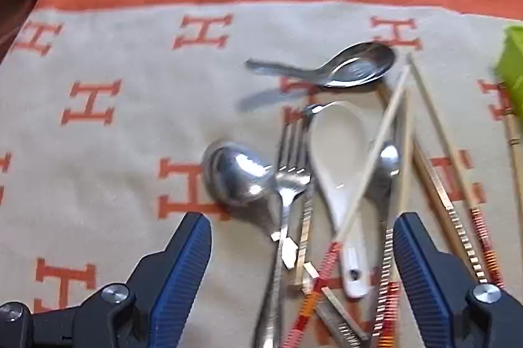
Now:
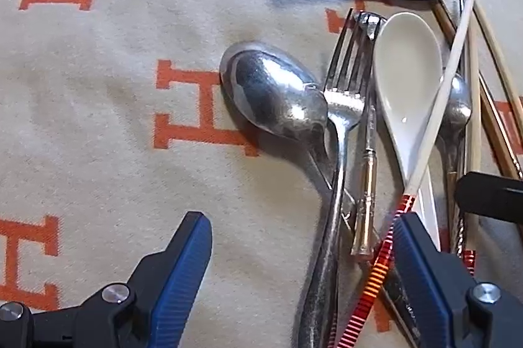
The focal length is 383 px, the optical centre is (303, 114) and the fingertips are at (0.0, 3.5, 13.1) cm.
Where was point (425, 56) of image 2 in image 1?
[356, 133]
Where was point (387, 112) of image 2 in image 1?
[323, 181]
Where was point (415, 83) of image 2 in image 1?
[349, 156]
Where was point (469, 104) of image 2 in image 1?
[398, 165]
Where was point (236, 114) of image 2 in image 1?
[214, 193]
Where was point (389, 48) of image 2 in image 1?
[324, 133]
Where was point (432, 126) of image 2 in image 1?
[360, 187]
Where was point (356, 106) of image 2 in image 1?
[300, 179]
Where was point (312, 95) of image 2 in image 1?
[268, 174]
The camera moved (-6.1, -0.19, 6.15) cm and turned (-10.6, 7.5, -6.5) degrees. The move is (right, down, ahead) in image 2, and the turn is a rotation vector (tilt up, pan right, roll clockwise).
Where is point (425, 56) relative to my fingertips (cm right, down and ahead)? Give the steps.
In image 1: (356, 133)
Lens distortion: small
Corrected for the turn = (356, 133) rotated by (10.6, -7.5, 6.5) degrees = (307, 65)
Shift in x = 307 - 425 = -118 px
Pixels from centre = 307 - 303 = 4 px
Depth = (focal length × move right - pixels from centre × move ahead) / shift = (383 × (-6.1) - 4 × 6.15) / (-118) = (-2336.3 - 24.6) / (-118) = -2360.9 / (-118) = 20.0 cm
Right of the camera ≈ 6.6 cm
Down from the camera ≈ -3.2 cm
From the fingertips = (right, down, depth) - fingertips = (6.6, -3.2, 20.0) - (0.0, 3.5, 13.1) = (6.6, -6.7, 6.9) cm
Between the fingers? no
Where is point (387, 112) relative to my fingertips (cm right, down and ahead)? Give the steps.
In image 1: (323, 181)
Lens distortion: small
Corrected for the turn = (323, 181) rotated by (10.6, -7.5, 6.5) degrees = (269, 109)
Shift in x = 269 - 387 = -118 px
Pixels from centre = 269 - 303 = -34 px
Depth = (focal length × move right - pixels from centre × move ahead) / shift = (383 × (-6.1) - (-34) × 6.15) / (-118) = (-2336.3 - (-209.1)) / (-118) = -2127.2 / (-118) = 18.0 cm
Right of the camera = (x - centre x) × depth / focal length = (387 - 303) × 18.0 / 383 = 3.9 cm
Down from the camera = (y - centre y) × depth / focal length = (112 - 114) × 18.0 / 383 = -0.1 cm
From the fingertips = (right, down, depth) - fingertips = (3.9, -0.1, 18.0) - (0.0, 3.5, 13.1) = (3.9, -3.6, 4.9) cm
Between the fingers? no
